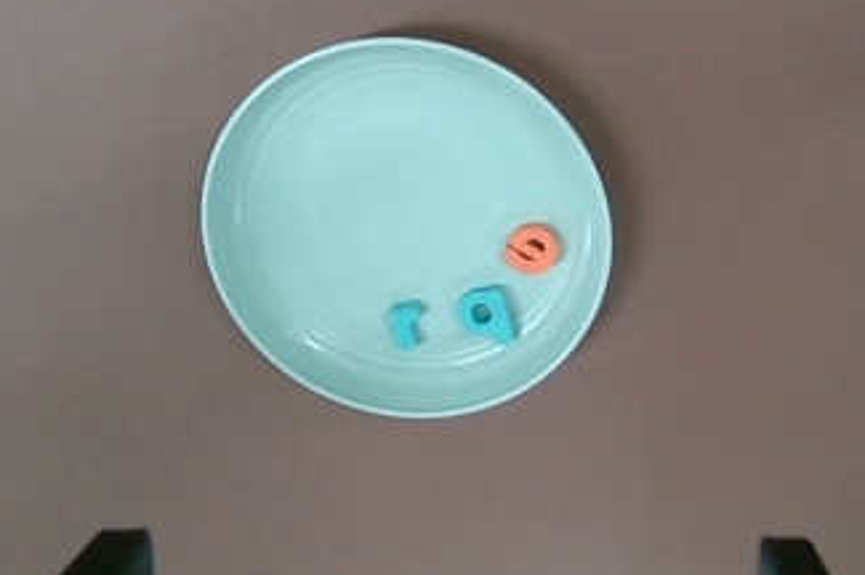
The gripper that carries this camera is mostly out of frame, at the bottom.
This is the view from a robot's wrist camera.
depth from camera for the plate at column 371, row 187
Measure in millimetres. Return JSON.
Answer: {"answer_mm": 509}
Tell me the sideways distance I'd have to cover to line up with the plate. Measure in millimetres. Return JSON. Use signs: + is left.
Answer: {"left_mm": 66}
